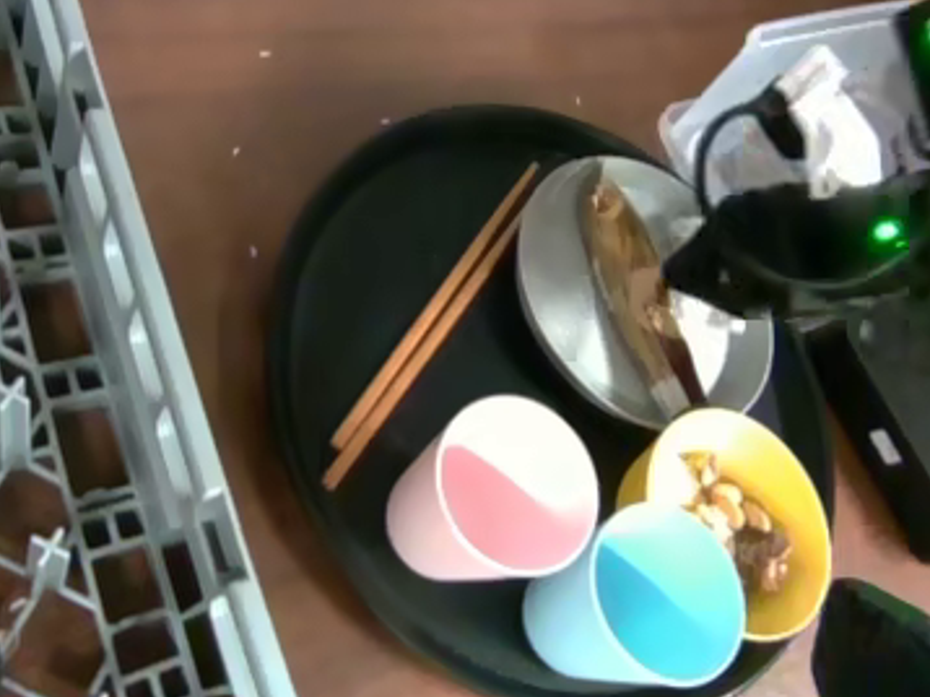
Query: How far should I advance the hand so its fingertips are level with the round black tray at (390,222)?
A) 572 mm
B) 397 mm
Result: B) 397 mm
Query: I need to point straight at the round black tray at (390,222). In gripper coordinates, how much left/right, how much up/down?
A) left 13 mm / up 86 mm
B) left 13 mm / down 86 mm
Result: B) left 13 mm / down 86 mm
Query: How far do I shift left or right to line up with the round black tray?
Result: left 13 mm
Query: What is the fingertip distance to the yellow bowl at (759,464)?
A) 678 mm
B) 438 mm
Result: B) 438 mm
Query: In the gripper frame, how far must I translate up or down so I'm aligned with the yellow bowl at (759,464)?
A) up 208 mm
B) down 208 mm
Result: B) down 208 mm
